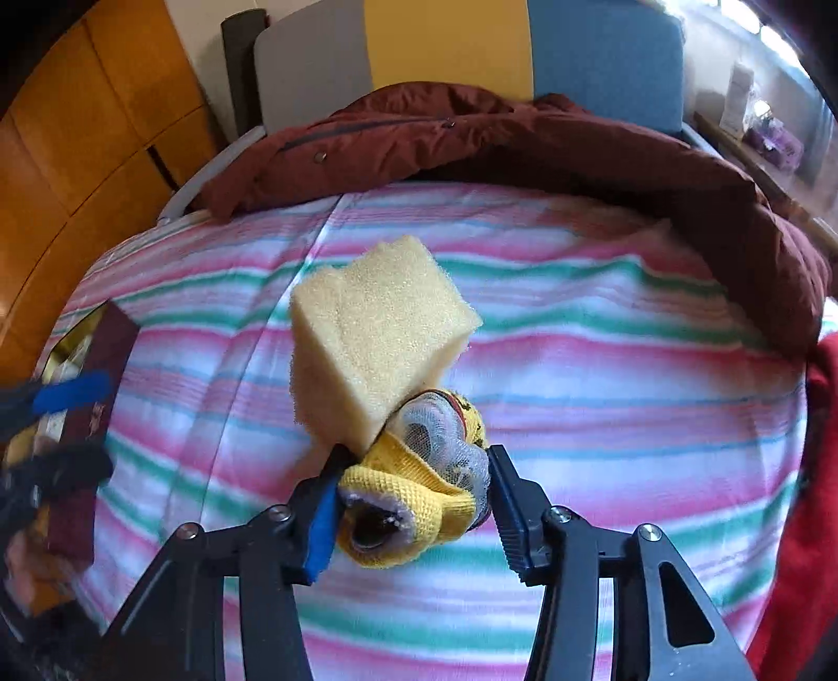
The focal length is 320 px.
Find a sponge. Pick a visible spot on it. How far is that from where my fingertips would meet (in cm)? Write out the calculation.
Where the fingertips would meet: pixel (420, 456), depth: about 12.9 cm
Sponge: pixel (379, 327), depth: about 9.3 cm
Forward = object depth - fingertip depth = 9.3 - 12.9 = -3.6 cm
Right of the fingertips: about -1.2 cm
Down from the fingertips: about -4.8 cm
Total distance = sqrt(forward^2 + right^2 + down^2) = sqrt((-3.6)^2 + (-1.2)^2 + (-4.8)^2) = 6.1 cm
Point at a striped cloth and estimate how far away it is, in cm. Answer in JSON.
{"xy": [618, 376], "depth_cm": 16.0}
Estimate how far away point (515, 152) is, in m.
0.223
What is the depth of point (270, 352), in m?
0.197
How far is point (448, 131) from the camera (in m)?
0.230
